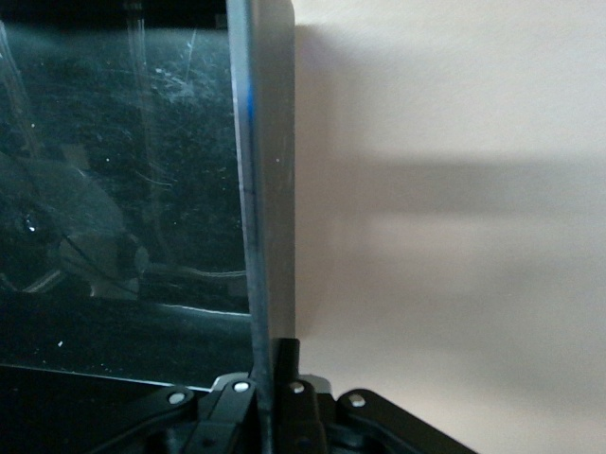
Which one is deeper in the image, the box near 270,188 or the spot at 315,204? spot at 315,204
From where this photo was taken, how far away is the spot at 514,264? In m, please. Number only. 0.212
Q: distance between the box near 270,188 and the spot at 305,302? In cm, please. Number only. 14.9
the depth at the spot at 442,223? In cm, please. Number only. 21.1
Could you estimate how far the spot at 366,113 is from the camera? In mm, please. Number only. 201
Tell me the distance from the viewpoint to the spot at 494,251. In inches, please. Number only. 8.3
